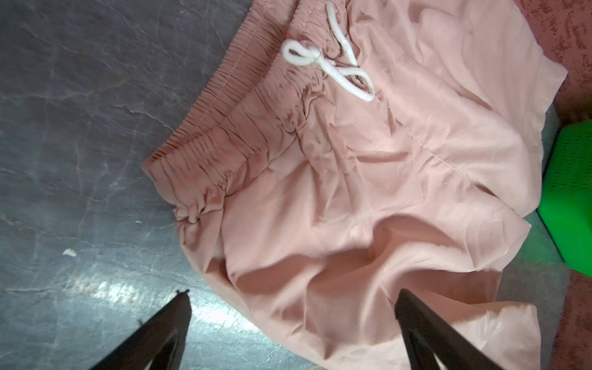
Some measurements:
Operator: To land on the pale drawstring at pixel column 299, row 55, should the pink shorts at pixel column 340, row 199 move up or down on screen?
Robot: Up.
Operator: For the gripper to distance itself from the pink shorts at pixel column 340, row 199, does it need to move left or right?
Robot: Left.
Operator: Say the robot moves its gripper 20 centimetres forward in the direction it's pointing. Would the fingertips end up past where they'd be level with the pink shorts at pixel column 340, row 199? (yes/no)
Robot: Yes.
